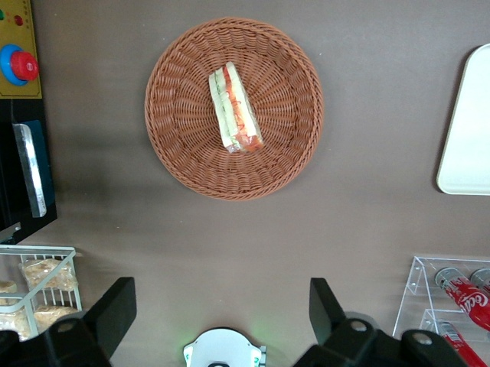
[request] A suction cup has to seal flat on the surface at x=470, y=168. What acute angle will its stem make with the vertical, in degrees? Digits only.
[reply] 0
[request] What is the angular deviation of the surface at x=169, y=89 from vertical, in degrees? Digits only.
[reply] 37
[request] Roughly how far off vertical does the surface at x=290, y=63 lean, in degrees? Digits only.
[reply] 29
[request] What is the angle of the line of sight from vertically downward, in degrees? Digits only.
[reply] 18
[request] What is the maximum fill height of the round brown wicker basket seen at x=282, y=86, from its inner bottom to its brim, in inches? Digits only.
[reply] 1.7
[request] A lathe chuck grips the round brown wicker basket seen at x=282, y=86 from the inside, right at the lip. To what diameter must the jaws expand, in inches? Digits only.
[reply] 10.9
